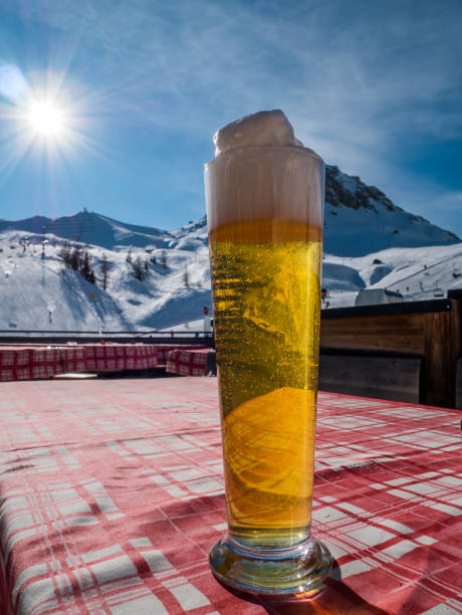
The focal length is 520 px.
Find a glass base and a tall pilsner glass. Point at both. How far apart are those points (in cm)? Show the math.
Glass base: pixel (271, 568), depth ≈ 27.3 cm
Tall pilsner glass: pixel (268, 362), depth ≈ 28.7 cm
Difference in the image plane ≈ 10.6 cm
Depth difference = 28.7 - 27.3 = 1.4 cm
Straight-line distance = sqrt(difference in the image plane^2 + depth difference^2) = sqrt(10.6^2 + 1.4^2) = 10.7 cm
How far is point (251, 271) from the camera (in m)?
0.29
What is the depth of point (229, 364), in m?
0.29
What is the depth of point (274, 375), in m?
0.29
